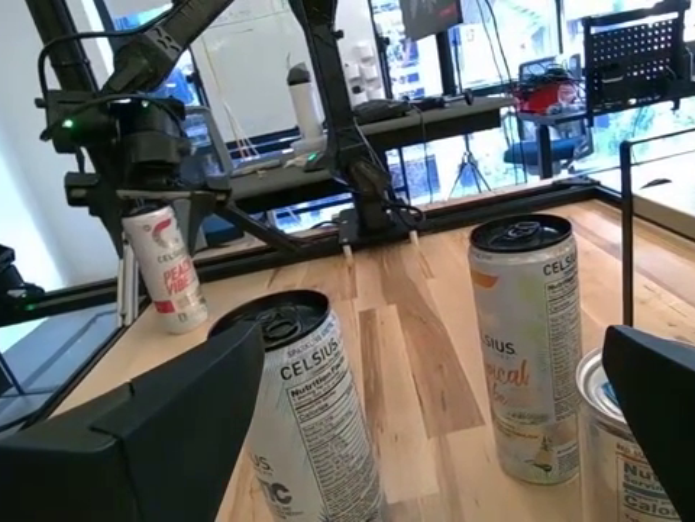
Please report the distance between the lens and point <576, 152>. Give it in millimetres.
2912 mm

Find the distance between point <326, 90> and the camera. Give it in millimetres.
680 mm

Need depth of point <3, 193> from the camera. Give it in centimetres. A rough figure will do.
307 cm

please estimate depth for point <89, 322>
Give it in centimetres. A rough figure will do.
77 cm

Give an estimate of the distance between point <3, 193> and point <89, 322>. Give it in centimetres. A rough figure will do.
289 cm

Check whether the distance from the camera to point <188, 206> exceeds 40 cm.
yes

